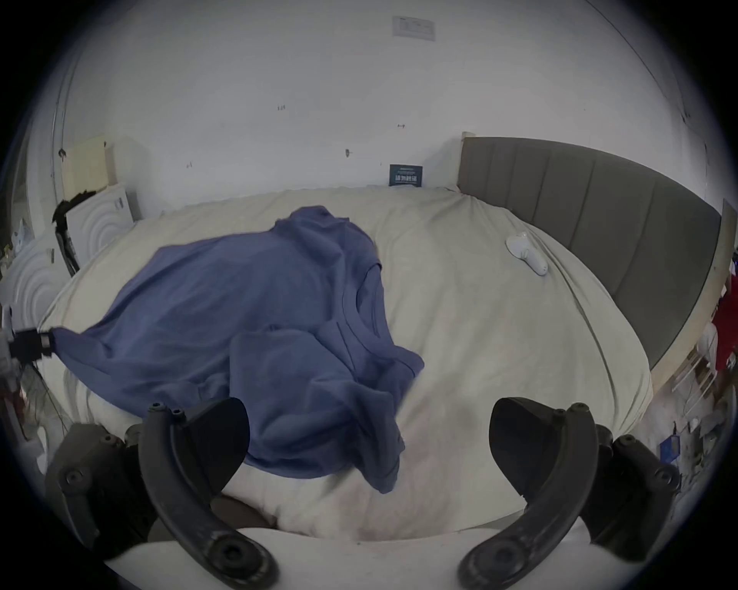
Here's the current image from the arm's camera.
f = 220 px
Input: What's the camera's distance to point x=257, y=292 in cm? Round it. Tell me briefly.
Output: Somewhere near 30 cm.
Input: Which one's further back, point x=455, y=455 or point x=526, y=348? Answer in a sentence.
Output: That would be point x=526, y=348.
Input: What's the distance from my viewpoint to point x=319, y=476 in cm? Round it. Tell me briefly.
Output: 13 cm.
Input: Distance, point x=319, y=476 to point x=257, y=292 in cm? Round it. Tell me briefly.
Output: Estimated: 26 cm.
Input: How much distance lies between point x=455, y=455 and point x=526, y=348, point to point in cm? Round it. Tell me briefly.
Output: About 16 cm apart.
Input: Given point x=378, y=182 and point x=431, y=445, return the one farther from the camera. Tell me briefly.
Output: Point x=378, y=182, by depth.
